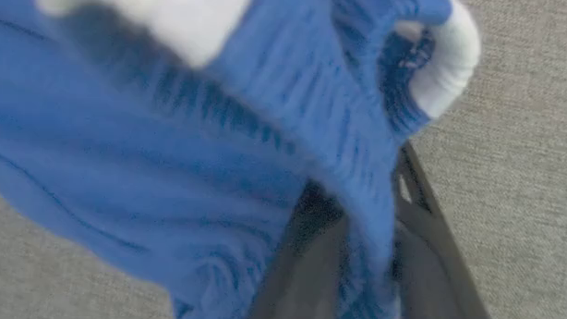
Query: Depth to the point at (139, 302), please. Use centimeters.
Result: 18.0 centimeters
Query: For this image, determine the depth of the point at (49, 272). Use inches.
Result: 7.5 inches
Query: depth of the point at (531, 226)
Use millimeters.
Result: 138 millimeters
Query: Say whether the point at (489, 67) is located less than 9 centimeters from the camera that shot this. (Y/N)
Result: N
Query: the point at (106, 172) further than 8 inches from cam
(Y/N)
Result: N
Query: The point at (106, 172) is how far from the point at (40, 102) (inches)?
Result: 1.0 inches
